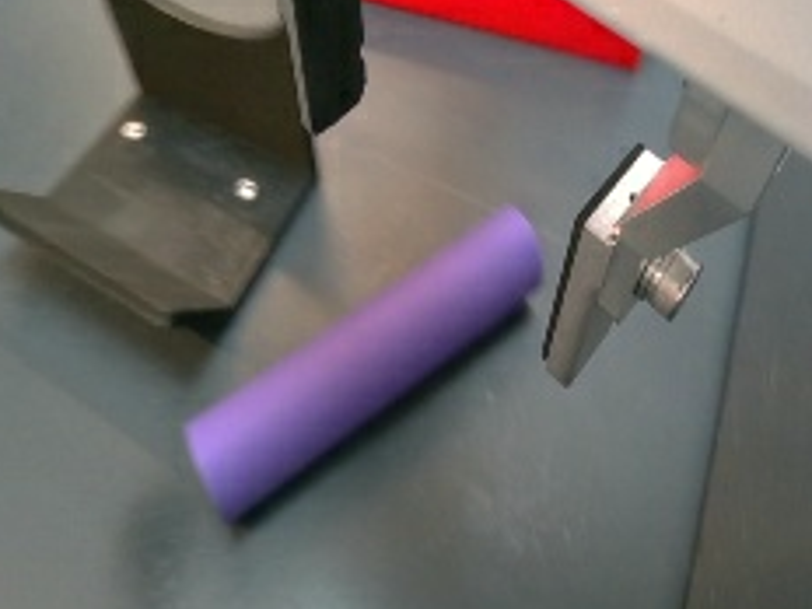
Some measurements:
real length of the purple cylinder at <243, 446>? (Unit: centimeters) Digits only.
14.9

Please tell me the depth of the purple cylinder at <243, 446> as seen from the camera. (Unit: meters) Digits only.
0.194

